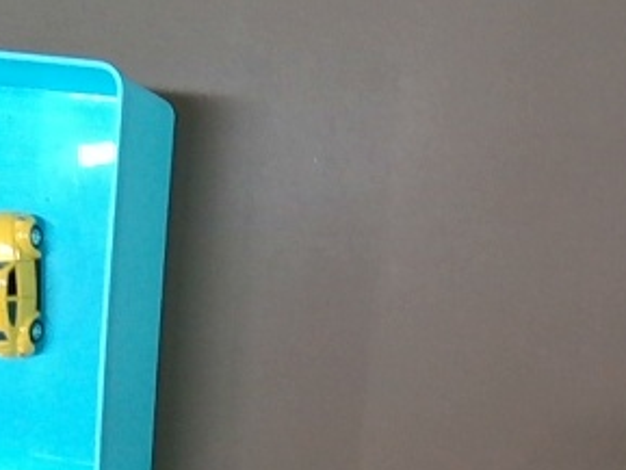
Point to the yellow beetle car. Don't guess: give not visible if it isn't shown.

(5, 280)

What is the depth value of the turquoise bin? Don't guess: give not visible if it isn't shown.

~570 mm

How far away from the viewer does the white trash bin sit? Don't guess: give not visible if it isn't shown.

not visible

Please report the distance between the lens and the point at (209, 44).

~622 mm

